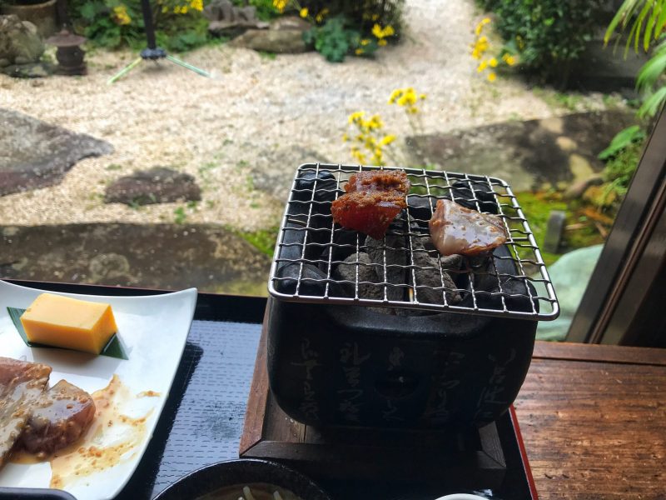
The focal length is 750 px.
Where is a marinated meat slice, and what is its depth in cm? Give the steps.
Location: (57, 418)
Opposite edges: (27, 450), (85, 392)
Size in pixels = √((85 − 27)² + (450 − 392)²) = 82 px
True size ≈ 4.4 cm
Distance = focal length × true size ÷ size in pixels = 750 × 4.4 ÷ 82 = 40.2 cm
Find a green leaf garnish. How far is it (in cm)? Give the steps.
Location: (106, 351)
Opposite edges: (12, 322), (126, 353)
Size in pixels = √((126 − 12)² + (353 − 322)²) = 118 px
True size ≈ 7.4 cm
Distance = focal length × true size ÷ size in pixels = 750 × 7.4 ÷ 118 = 47.0 cm
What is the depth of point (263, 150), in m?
0.668
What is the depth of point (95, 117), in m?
0.597
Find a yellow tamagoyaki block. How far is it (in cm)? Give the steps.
Location: (69, 322)
Opposite edges: (21, 317), (116, 329)
Size in pixels = √((116 − 21)² + (329 − 317)²) = 96 px
True size ≈ 5.8 cm
Distance = focal length × true size ÷ size in pixels = 750 × 5.8 ÷ 96 = 45.3 cm
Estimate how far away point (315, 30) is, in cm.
65.6
